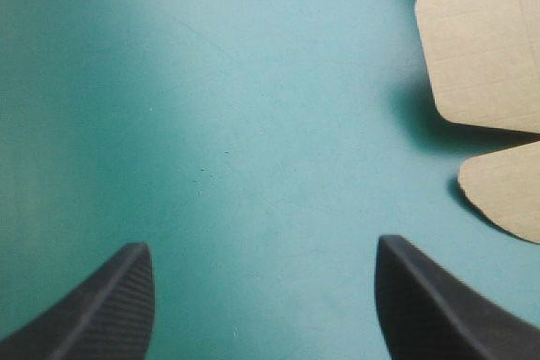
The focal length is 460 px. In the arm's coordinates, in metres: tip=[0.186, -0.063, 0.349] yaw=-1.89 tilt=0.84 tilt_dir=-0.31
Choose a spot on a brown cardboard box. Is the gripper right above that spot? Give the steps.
Brown cardboard box: pixel (490, 23)
Spot straight below the gripper: (266, 351)
Gap right in the image ≈ 0.193 m
Gap up in the image ≈ 0.240 m
Image right, in the arm's axes = (cos(yaw), sin(yaw)) = (cos(-1.89), sin(-1.89)) = (-0.314, -0.949)
Image up, in the arm's axes = (-sin(yaw), cos(yaw)) = (0.949, -0.314)
Move = gap right × image right + gap up × image up = 0.193 × (-0.314, -0.949) + 0.240 × (0.949, -0.314) = (0.167, -0.259) m
Target = tip + move = (0.186, -0.063) + (0.167, -0.259) = (0.353, -0.322) m
Distance to move = √(0.167² + (-0.259)²) = 0.308 m
Lined up (within 0.02 m)? 0.308 ≥ 0.02, so no
